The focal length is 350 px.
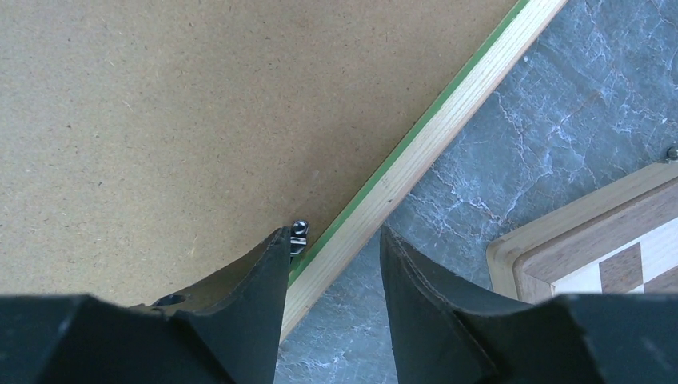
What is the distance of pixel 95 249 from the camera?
0.14 meters

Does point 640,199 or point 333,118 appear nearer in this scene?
point 333,118

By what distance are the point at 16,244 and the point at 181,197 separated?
62 mm

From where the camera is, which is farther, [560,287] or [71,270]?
[560,287]

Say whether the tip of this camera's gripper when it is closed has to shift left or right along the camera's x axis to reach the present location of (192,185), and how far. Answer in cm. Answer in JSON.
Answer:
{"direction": "left", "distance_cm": 5.8}

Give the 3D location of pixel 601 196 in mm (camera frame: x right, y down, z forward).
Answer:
(159, 2, 206)

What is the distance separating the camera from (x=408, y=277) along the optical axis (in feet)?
0.29

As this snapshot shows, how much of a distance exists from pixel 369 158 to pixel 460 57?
0.06 m

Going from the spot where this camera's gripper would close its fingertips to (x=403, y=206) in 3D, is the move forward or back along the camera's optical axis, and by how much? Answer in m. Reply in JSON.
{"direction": "forward", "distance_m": 0.030}

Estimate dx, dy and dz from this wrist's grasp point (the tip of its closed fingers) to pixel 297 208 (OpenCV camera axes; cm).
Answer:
(-1.7, -1.0, 0.6)

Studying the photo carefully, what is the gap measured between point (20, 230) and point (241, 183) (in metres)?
0.08

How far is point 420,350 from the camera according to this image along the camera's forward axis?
0.08m

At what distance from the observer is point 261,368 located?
0.09m

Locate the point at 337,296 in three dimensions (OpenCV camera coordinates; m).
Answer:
(0.000, 0.054, 0.181)

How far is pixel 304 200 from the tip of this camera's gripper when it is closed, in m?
0.02

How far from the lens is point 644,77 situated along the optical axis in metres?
0.20

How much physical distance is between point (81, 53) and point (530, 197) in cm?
22.5

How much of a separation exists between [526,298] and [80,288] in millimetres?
213

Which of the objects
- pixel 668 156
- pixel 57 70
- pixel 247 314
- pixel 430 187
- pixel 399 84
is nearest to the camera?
pixel 247 314

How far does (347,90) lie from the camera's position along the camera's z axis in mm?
150

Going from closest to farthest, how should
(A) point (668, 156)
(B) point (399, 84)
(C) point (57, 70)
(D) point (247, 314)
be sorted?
(D) point (247, 314) → (C) point (57, 70) → (B) point (399, 84) → (A) point (668, 156)

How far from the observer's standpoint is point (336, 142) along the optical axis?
0.15m

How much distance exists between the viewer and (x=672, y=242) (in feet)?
0.67

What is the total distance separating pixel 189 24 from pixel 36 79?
0.06 metres

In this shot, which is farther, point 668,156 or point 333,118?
point 668,156

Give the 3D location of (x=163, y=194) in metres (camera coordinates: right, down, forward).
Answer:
(-0.071, 0.001, 0.140)

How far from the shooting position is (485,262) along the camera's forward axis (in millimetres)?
202
